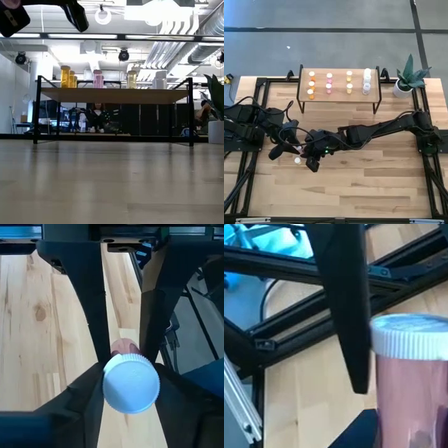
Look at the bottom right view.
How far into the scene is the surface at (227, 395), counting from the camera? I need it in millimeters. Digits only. 434
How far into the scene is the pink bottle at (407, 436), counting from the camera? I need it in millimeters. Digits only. 94
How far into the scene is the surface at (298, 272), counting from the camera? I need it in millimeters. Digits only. 385
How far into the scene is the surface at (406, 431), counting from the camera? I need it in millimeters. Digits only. 94
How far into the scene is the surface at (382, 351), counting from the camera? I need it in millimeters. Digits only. 92
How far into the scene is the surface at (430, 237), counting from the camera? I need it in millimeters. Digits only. 437
